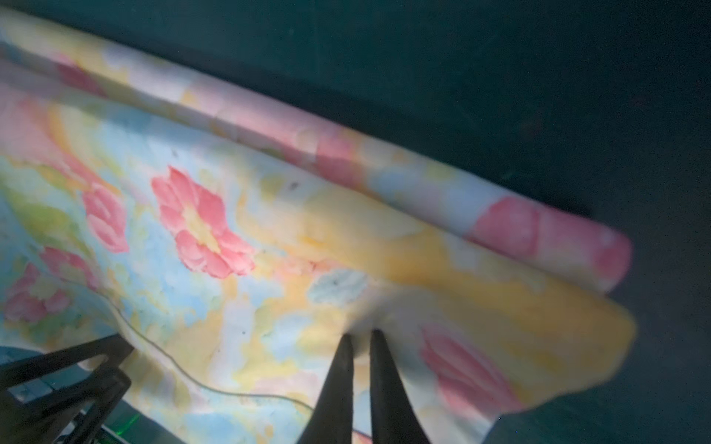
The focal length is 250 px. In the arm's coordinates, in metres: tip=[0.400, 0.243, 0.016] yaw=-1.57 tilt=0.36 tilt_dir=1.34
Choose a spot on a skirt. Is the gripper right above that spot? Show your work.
Skirt: at (200, 226)
Where the gripper would land: (368, 356)
Offset right in the picture ≈ -0.069 m
Offset up in the picture ≈ 0.042 m
Picture right, in the arm's axes = (cos(yaw), sin(yaw)) = (cos(-1.57), sin(-1.57)) = (0.001, -1.000)
Picture up, in the arm's axes = (-sin(yaw), cos(yaw)) = (1.000, 0.001)
Move = offset right · picture right + offset up · picture up = -0.069 · (0.001, -1.000) + 0.042 · (1.000, 0.001) = (0.042, 0.069) m
Target = tip + move = (0.400, 0.243) + (0.042, 0.069) = (0.442, 0.312) m
Distance to move = √(0.042² + 0.069²) = 0.081 m
Lined up (within 0.02 m)? 0.081 ≥ 0.02, so no
